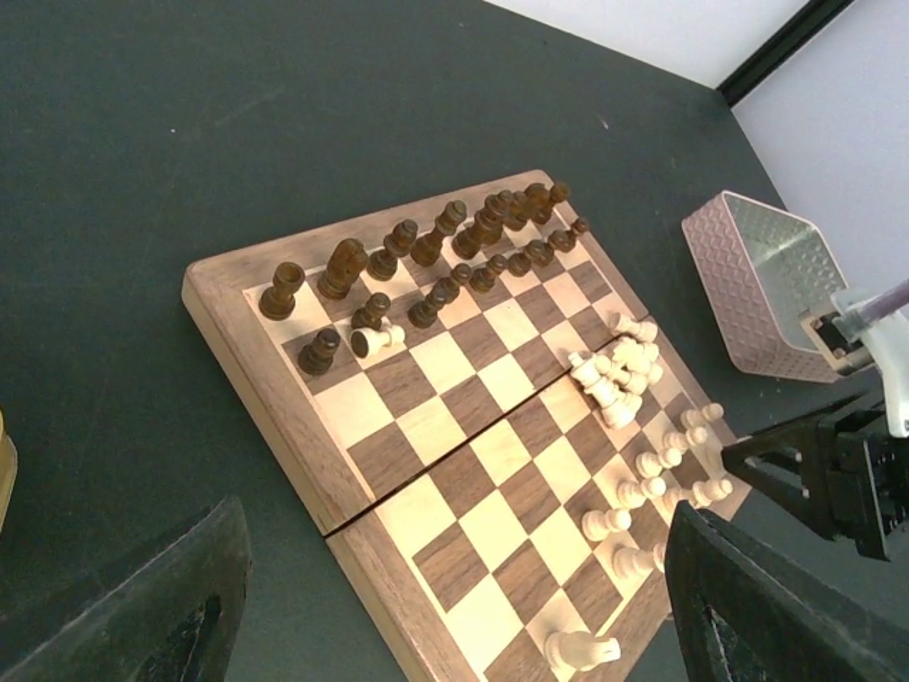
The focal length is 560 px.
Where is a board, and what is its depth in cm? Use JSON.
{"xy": [472, 564], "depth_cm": 26.6}
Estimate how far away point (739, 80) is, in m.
0.81
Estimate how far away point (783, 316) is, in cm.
58.5
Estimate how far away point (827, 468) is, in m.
0.29
